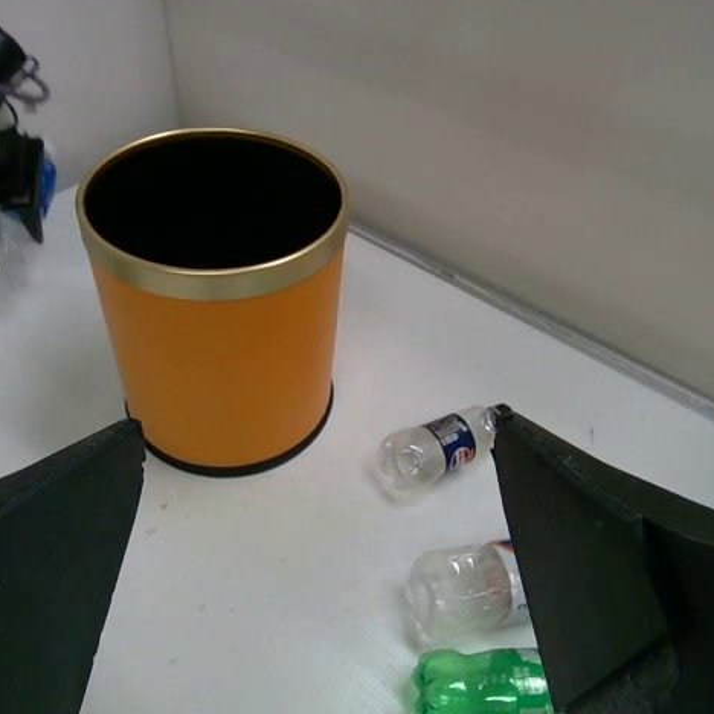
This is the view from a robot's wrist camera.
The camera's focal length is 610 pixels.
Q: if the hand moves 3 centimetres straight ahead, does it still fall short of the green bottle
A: no
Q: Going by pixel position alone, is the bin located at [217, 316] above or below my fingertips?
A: above
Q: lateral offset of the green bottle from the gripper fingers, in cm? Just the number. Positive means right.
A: +11.5
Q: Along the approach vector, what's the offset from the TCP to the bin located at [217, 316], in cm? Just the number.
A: 23.1
